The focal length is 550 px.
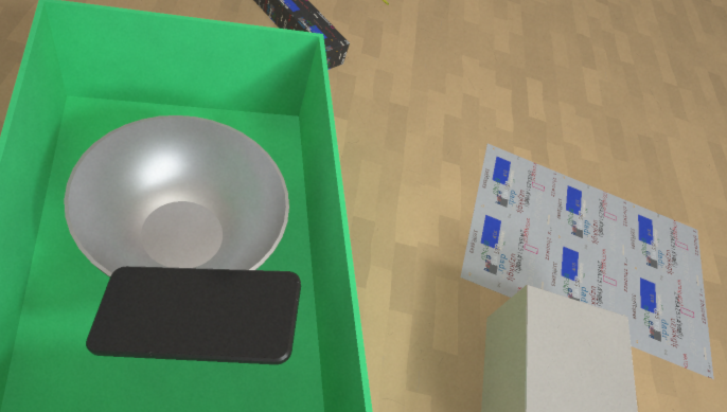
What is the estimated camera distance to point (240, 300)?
0.385 m

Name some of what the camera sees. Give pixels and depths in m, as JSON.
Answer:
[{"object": "box", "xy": [291, 10], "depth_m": 0.701}, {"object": "bowl", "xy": [176, 197], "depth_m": 0.535}, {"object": "phone", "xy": [197, 315], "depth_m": 0.379}]

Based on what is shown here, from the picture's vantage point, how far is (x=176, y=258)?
1.641 feet

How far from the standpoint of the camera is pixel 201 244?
516 millimetres

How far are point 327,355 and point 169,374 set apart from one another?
0.438 ft

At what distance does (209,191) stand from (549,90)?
0.525m

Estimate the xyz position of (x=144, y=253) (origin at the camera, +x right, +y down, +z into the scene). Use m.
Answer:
(-0.202, 0.044, 0.494)

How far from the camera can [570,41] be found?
2.958ft

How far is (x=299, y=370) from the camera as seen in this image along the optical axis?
47.8 centimetres

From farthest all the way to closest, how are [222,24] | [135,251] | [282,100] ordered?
[282,100] > [222,24] > [135,251]

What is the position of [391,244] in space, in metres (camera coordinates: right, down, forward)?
(0.029, 0.041, 0.585)

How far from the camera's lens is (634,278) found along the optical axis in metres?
0.653

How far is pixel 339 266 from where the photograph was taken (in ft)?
1.437

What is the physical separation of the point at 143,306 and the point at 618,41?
875 millimetres

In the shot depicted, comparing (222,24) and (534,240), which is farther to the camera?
(534,240)

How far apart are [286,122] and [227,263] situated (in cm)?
20.4

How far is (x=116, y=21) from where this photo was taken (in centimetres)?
50.8
